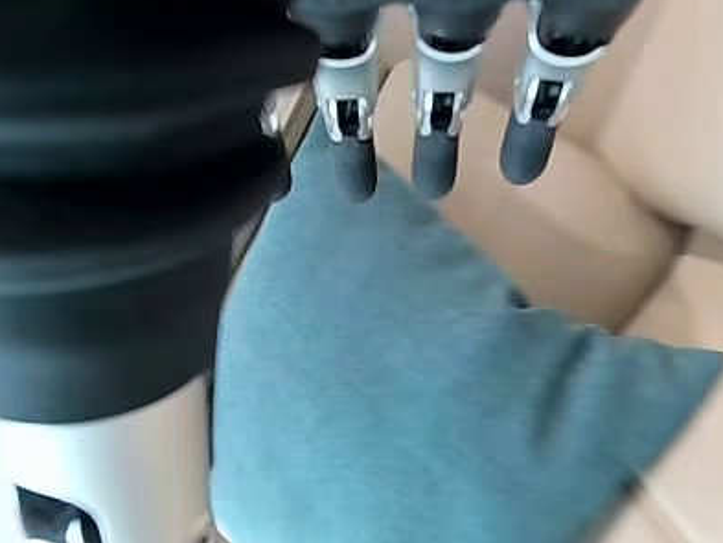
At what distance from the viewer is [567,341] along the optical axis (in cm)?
41.7

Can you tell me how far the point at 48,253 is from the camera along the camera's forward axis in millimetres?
58

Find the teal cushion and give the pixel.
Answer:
(424,427)

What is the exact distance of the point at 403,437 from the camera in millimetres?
429

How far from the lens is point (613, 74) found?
0.519m

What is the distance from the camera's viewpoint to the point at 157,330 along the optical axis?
0.075m

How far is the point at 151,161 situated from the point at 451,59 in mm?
87

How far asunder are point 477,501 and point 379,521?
0.252ft

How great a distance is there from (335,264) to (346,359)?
0.076 metres

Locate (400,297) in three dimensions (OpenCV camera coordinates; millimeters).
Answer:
(29, 19, 441)

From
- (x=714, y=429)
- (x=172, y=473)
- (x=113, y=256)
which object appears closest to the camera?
(x=113, y=256)

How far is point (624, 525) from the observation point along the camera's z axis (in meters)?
0.414

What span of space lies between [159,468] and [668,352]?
40.4 cm

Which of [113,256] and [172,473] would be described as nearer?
[113,256]

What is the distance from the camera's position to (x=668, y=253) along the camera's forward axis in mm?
505

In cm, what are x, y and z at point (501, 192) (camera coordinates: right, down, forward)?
(12.4, -7.0, 53.0)

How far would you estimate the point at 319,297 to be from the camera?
0.457 meters

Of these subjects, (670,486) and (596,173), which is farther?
(596,173)
